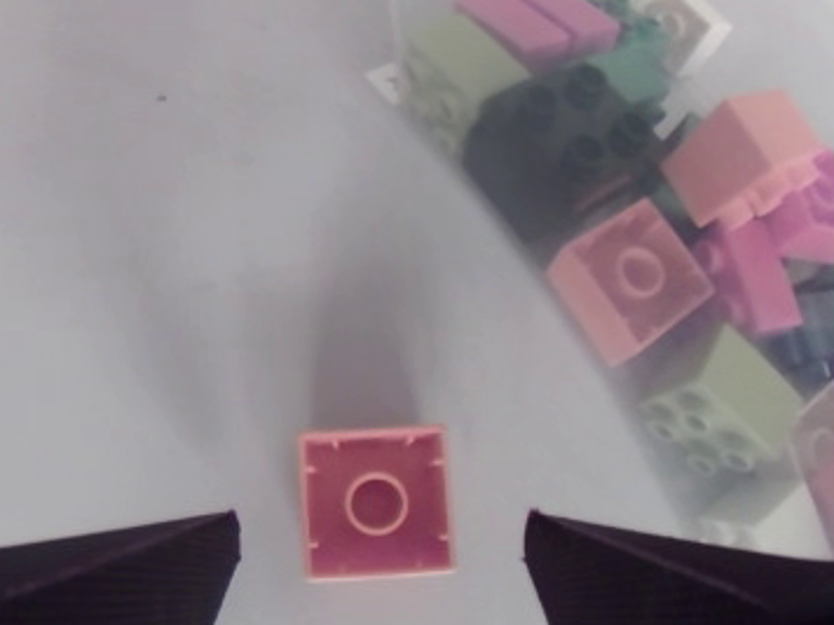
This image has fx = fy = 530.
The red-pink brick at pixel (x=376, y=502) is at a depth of 11.1 centimeters.
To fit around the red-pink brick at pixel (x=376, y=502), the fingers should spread 3.0 centimeters.
